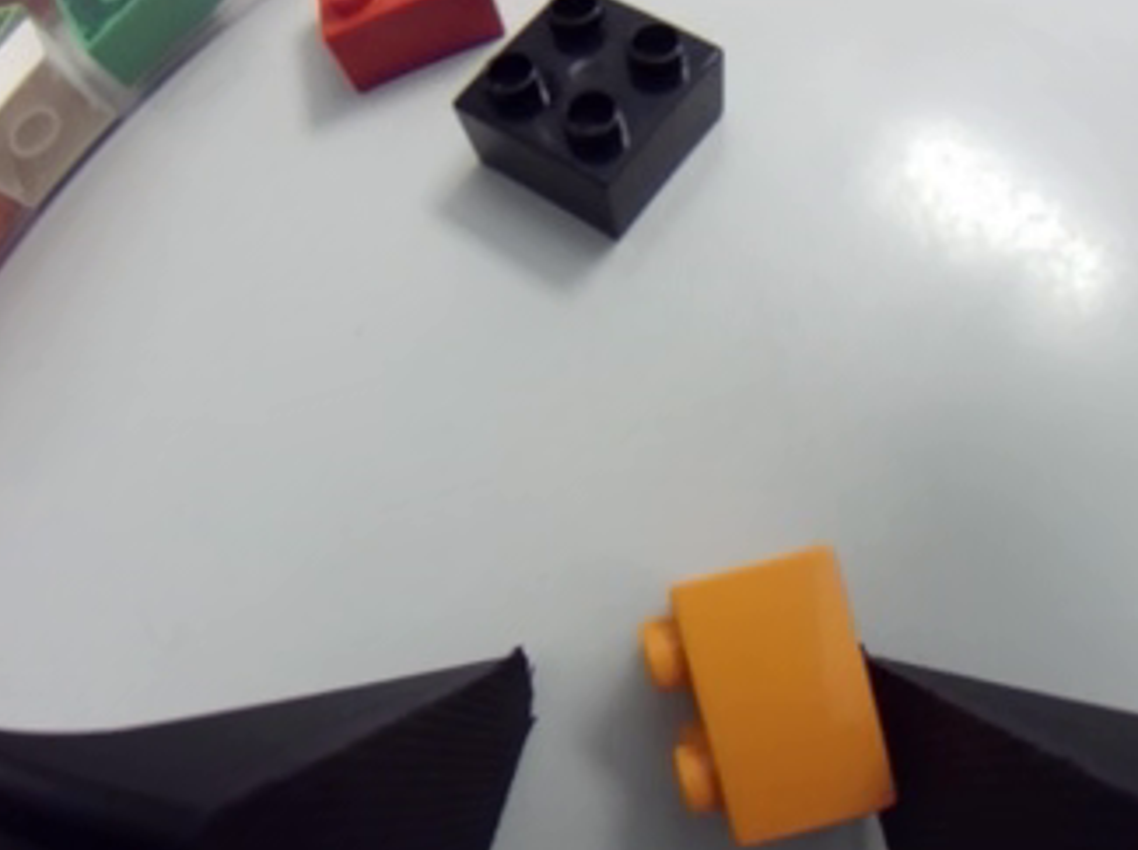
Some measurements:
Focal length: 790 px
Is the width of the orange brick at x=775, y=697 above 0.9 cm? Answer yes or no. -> yes
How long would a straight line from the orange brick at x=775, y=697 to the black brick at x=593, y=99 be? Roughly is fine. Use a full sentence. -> The distance separating the orange brick at x=775, y=697 and the black brick at x=593, y=99 is roughly 9 cm.
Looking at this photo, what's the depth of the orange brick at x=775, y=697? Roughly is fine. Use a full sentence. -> The orange brick at x=775, y=697 has a depth from the camera of 9 cm.
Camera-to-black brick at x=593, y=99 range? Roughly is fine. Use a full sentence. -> The z-distance from the camera to the black brick at x=593, y=99 is 11 cm.
